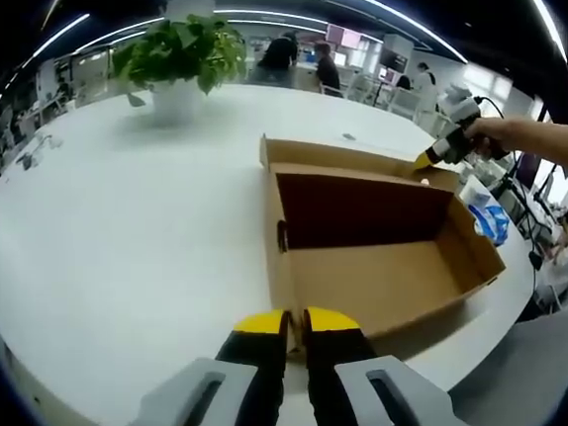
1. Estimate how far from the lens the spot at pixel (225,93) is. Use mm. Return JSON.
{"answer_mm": 728}
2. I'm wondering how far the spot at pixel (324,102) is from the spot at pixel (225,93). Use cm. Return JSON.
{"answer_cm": 42.9}
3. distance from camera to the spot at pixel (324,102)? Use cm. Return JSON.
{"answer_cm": 82.7}
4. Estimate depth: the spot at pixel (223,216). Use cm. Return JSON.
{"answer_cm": 26.6}
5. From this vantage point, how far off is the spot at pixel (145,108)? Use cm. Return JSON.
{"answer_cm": 56.8}
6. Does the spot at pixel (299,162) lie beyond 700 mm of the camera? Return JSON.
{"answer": false}
